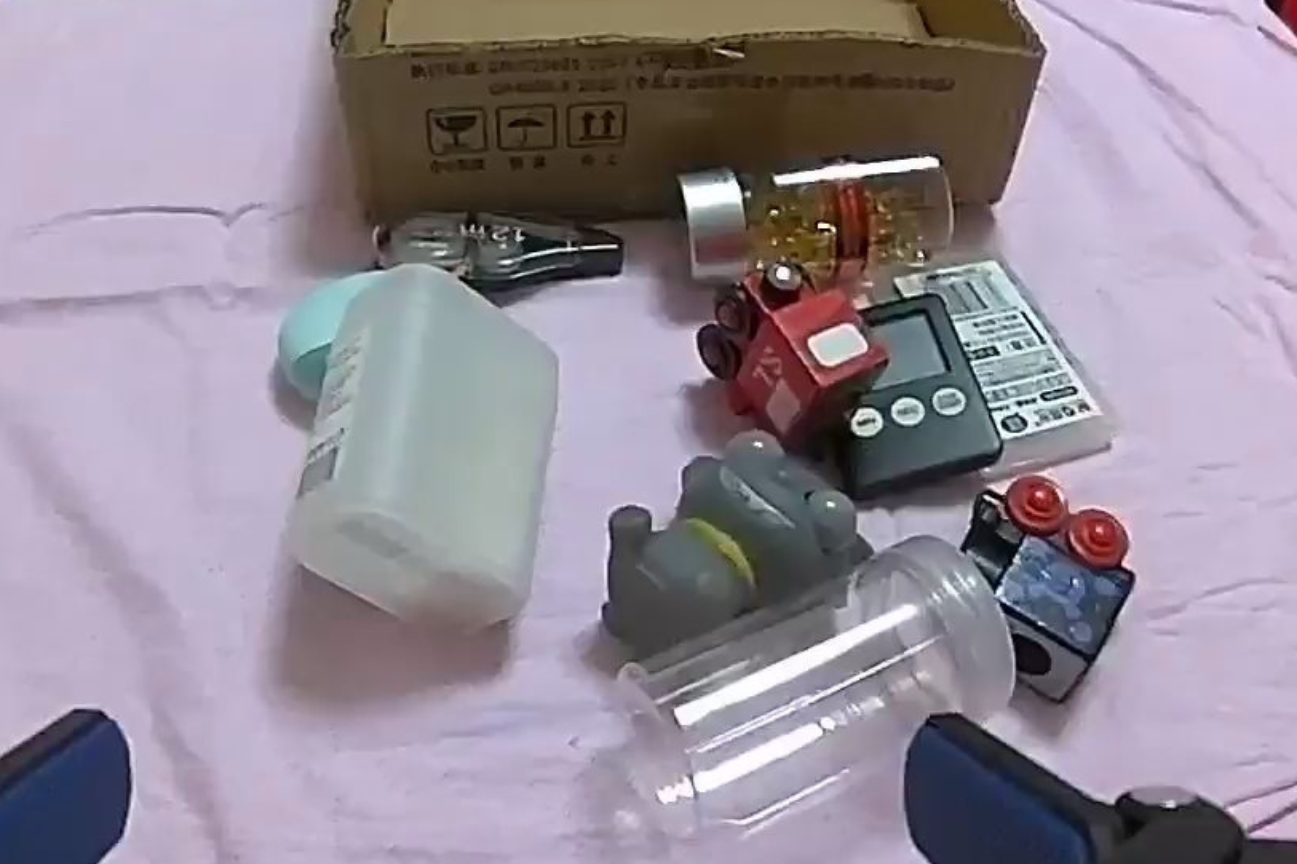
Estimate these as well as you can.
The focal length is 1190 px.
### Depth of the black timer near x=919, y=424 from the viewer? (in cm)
35.0cm

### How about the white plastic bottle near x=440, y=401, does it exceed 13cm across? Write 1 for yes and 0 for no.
0

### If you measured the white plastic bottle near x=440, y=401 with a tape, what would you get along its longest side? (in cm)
9.2cm

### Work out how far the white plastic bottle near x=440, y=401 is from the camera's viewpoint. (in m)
0.308m

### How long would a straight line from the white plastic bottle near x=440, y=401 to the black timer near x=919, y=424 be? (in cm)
14.9cm

